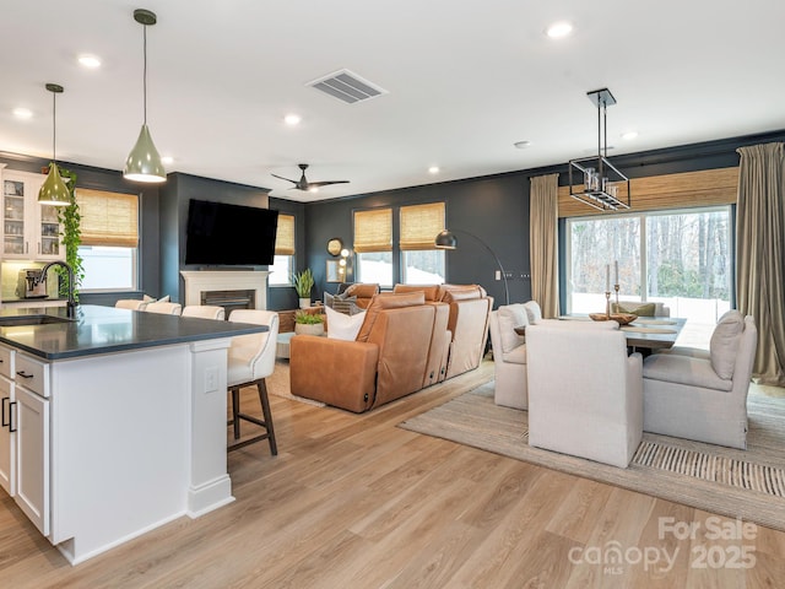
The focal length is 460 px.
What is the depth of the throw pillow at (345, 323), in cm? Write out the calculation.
Endpoints: (325, 312), (366, 312)
Actual span: about 35.5 cm
Span in the image = 366 - 325 = 41 px
Depth = focal length * actual span / span in the image = 460 * 35.5 / 41 = 398.3 cm
